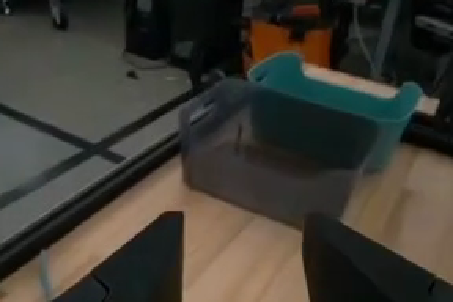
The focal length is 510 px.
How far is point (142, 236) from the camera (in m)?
0.090
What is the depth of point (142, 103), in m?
2.614
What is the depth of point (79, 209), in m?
0.486
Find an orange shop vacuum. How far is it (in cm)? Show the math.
Pixel: (290, 19)
Opposite edges: (250, 26), (334, 22)
Apparent size = √((334 − 250)² + (26 − 22)²) = 84 px
True size ≈ 43.3 cm
Distance from the camera = focal length × true size ÷ apparent size = 510 × 43.3 ÷ 84 = 262.9 cm
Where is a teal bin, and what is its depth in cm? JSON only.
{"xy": [283, 69], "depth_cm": 72.3}
